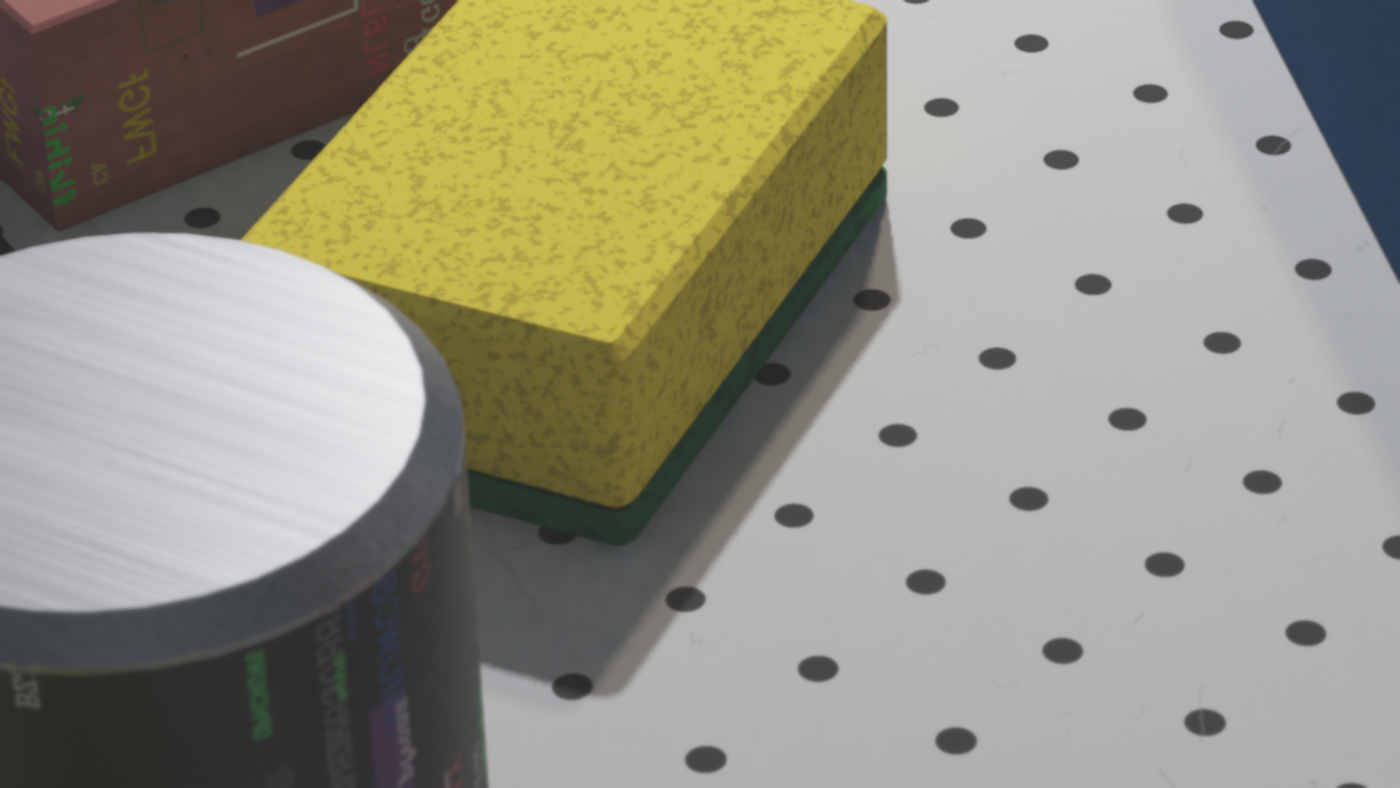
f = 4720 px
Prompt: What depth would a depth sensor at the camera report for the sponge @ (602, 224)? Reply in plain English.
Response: That's 65.9 cm.

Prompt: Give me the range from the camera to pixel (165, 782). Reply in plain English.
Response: About 48.5 cm from the camera.

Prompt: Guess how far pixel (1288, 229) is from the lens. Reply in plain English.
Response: 71.3 cm from the camera.

